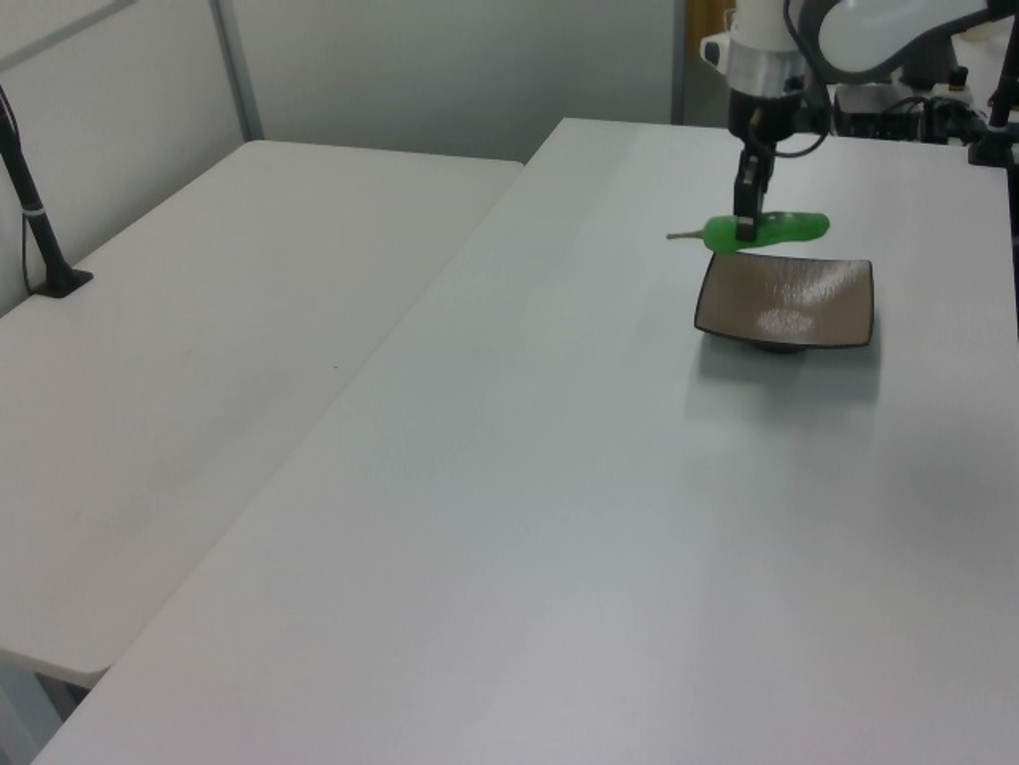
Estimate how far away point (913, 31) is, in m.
0.83
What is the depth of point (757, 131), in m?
1.03
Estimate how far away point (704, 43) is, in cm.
105.8
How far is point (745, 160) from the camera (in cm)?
105.0
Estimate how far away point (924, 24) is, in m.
0.83
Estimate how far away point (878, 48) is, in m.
0.84
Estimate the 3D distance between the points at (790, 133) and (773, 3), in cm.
15.0
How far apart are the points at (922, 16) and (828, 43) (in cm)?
7.7
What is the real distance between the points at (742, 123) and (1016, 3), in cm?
28.8
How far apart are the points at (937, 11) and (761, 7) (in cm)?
17.5
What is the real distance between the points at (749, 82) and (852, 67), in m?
0.15
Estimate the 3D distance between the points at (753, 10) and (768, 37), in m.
0.03
